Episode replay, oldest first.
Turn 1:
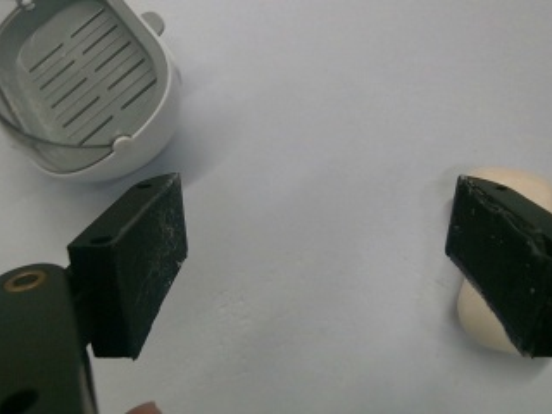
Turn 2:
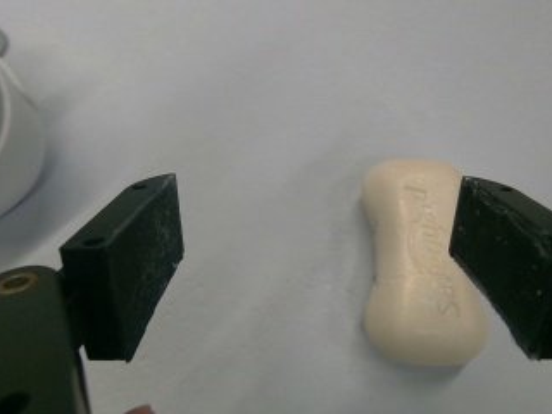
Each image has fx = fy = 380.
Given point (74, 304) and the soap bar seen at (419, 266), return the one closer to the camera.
Point (74, 304).
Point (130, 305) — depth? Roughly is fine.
8 centimetres.
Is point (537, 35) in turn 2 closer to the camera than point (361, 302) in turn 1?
No.
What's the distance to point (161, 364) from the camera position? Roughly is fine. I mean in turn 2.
17 centimetres.
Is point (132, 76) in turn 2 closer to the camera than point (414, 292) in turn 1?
No.
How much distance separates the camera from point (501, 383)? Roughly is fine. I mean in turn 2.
16 centimetres.
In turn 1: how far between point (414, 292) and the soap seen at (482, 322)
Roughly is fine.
4 centimetres.
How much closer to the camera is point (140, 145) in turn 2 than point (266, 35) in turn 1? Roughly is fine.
5 centimetres.
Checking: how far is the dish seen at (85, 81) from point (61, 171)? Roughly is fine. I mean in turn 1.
6 centimetres.
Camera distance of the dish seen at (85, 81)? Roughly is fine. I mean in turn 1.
21 centimetres.
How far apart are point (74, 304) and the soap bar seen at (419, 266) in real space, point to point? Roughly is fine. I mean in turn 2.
13 centimetres.
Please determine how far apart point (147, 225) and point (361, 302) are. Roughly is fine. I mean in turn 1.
13 centimetres.
